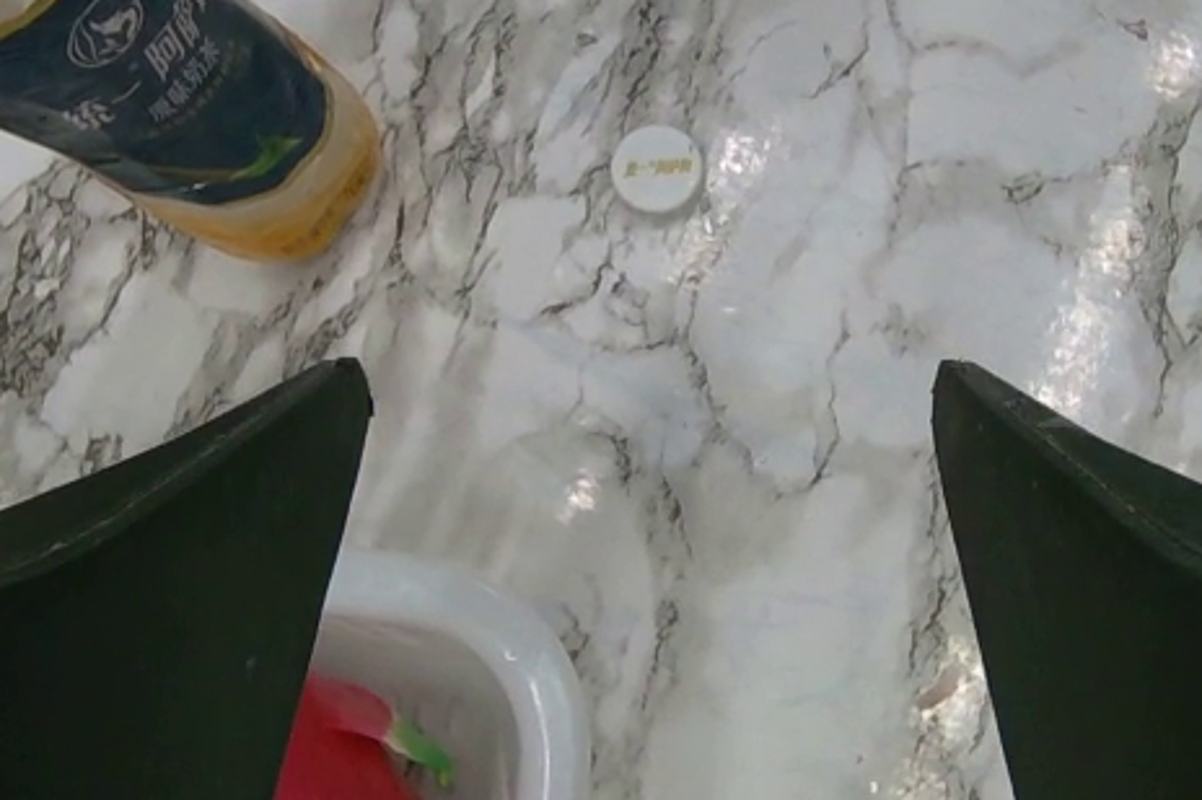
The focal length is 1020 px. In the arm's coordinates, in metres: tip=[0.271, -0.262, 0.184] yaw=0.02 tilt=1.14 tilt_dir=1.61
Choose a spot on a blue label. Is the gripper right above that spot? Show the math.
Blue label: at (148, 76)
Spot straight below the gripper: (692, 461)
Gap right in the picture ≈ -0.110 m
Gap up in the picture ≈ 0.072 m
Picture right, in the arm's axes = (cos(yaw), sin(yaw)) = (cos(0.02), sin(0.02)) = (1.000, 0.020)
Picture up, in the arm's axes = (-sin(yaw), cos(yaw)) = (-0.020, 1.000)
Move = gap right · picture right + gap up · picture up = -0.110 · (1.000, 0.020) + 0.072 · (-0.020, 1.000) = (-0.111, 0.070) m
Target = tip + move = (0.271, -0.262) + (-0.111, 0.070) = (0.160, -0.192) m
Length of the move = √((-0.111)² + 0.070²) = 0.131 m
Lined up (within 0.02 m)? 0.131 ≥ 0.02, so no
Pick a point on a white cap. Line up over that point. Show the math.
White cap: at (656, 161)
Spot straight below the gripper: (692, 461)
Gap right in the picture ≈ -0.010 m
Gap up in the picture ≈ 0.091 m
Picture right, in the arm's axes = (cos(yaw), sin(yaw)) = (cos(0.02), sin(0.02)) = (1.000, 0.020)
Picture up, in the arm's axes = (-sin(yaw), cos(yaw)) = (-0.020, 1.000)
Move = gap right · picture right + gap up · picture up = -0.010 · (1.000, 0.020) + 0.091 · (-0.020, 1.000) = (-0.012, 0.091) m
Target = tip + move = (0.271, -0.262) + (-0.012, 0.091) = (0.259, -0.171) m
Length of the move = √((-0.012)² + 0.091²) = 0.092 m
Lined up before moving (within 0.02 m)? 0.092 ≥ 0.02, so no
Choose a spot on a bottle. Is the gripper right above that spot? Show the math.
Bottle: at (34, 1)
Spot straight below the gripper: (692, 461)
Gap right in the picture ≈ -0.108 m
Gap up in the picture ≈ 0.068 m
Picture right, in the arm's axes = (cos(yaw), sin(yaw)) = (cos(0.02), sin(0.02)) = (1.000, 0.020)
Picture up, in the arm's axes = (-sin(yaw), cos(yaw)) = (-0.020, 1.000)
Move = gap right · picture right + gap up · picture up = -0.108 · (1.000, 0.020) + 0.068 · (-0.020, 1.000) = (-0.109, 0.066) m
Target = tip + move = (0.271, -0.262) + (-0.109, 0.066) = (0.162, -0.196) m
Length of the move = √((-0.109)² + 0.066²) = 0.127 m
Lined up (within 0.02 m)? 0.127 ≥ 0.02, so no
